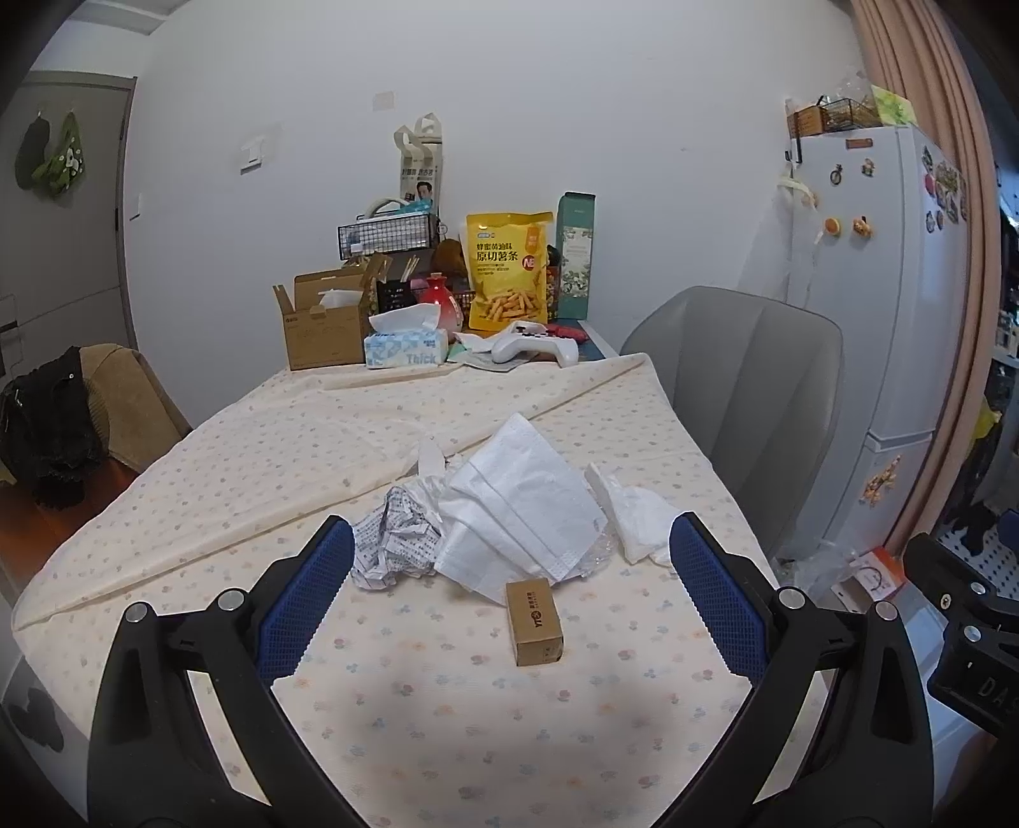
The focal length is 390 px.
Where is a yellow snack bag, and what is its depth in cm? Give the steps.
Location: (507, 248)
Edges: (471, 272), (545, 270)
Size in pixels = √((545 - 471)² + (272 - 270)²) = 74 px
Real size ≈ 17.5 cm
Distance = focal length · real size / size in pixels = 390 · 17.5 / 74 = 92.2 cm
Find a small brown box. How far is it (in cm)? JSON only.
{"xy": [535, 630], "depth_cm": 19.1}
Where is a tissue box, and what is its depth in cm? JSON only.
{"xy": [422, 346], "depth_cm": 65.0}
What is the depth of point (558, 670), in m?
0.193
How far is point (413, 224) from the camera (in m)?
0.903
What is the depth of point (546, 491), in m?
0.233
